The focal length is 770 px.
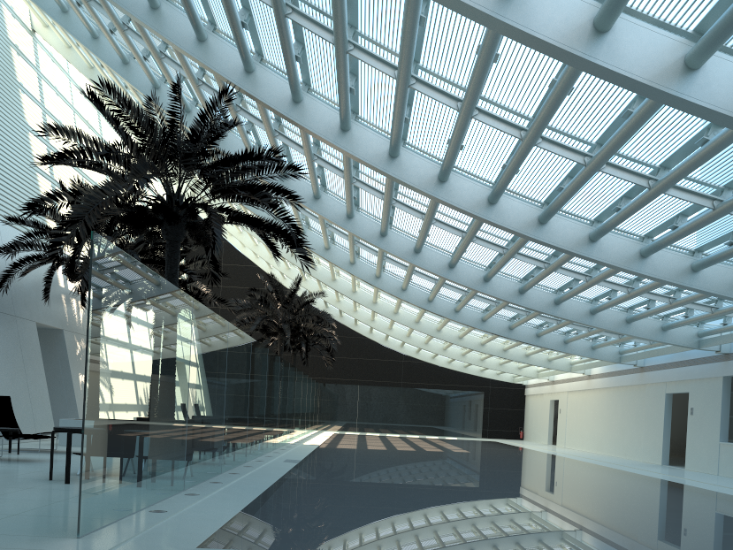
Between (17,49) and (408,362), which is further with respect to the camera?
(408,362)

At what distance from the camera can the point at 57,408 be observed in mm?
23209

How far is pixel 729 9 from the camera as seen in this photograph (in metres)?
6.95

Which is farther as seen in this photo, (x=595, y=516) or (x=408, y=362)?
(x=408, y=362)

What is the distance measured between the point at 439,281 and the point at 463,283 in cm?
240

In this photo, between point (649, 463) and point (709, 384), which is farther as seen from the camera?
point (649, 463)

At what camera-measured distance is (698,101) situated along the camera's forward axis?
25.5 ft

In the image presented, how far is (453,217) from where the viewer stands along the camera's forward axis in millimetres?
17122

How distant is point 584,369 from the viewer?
97.7 ft

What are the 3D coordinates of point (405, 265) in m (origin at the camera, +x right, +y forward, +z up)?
(1.15, 23.13, 0.25)

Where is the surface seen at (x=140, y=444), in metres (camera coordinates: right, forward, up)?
(-2.45, 8.26, -1.82)

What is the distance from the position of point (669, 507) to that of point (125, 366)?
332 inches

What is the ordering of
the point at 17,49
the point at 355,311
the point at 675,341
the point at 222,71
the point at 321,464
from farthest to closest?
the point at 355,311 > the point at 17,49 > the point at 675,341 > the point at 321,464 > the point at 222,71

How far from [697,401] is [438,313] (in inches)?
341

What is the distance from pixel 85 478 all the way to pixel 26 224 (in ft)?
45.6

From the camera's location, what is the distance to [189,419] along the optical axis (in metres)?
10.6

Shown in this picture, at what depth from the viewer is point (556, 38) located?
7880 mm

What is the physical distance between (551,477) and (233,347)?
7.54 m

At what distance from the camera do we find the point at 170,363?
954 centimetres

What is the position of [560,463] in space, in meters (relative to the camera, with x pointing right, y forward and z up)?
(5.74, 22.08, -5.52)

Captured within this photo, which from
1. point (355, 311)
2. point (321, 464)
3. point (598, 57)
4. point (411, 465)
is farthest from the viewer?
point (355, 311)

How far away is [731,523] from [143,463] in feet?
25.2

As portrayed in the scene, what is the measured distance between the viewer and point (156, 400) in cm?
890
